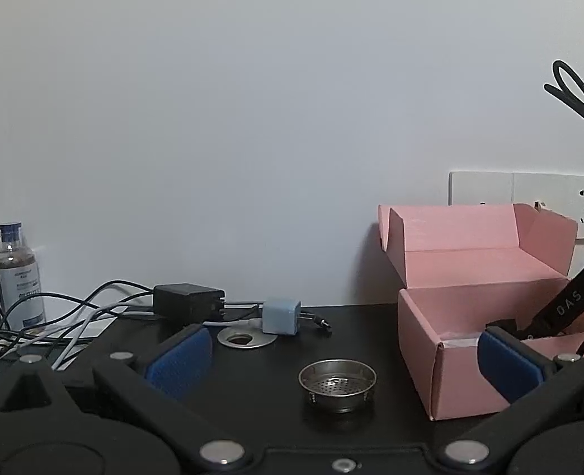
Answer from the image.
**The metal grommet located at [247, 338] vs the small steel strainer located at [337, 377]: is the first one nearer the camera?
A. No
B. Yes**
A.

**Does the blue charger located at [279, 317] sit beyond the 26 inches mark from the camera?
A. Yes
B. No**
B.

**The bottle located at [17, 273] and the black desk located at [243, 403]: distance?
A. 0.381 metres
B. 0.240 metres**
A.

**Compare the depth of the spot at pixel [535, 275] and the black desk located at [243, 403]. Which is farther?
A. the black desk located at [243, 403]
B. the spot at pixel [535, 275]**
B.

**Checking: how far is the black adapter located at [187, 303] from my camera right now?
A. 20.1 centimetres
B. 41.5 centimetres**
B.

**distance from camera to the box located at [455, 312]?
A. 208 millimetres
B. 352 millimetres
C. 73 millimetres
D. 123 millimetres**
B.

